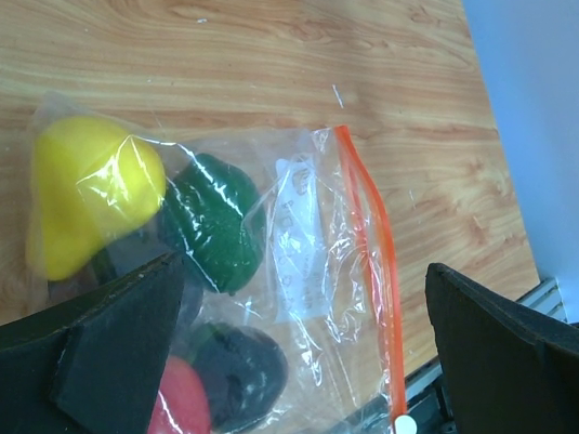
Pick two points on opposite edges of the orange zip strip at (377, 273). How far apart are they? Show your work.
True span ≈ 2.3 cm
Opposite edges: (365, 276), (397, 270)
Span in the image = √((397 − 365)² + (276 − 270)²) = 33 px
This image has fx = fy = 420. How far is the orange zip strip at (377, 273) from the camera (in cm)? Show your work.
Distance = focal length × true span ÷ span in the image = 420 × 2.3 ÷ 33 = 29.3 cm
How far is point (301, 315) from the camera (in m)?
0.351
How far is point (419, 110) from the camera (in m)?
0.544
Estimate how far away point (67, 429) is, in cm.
7.9
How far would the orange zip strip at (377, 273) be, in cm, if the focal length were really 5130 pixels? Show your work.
Distance = focal length × true span ÷ span in the image = 5130 × 2.3 ÷ 33 = 357.5 cm
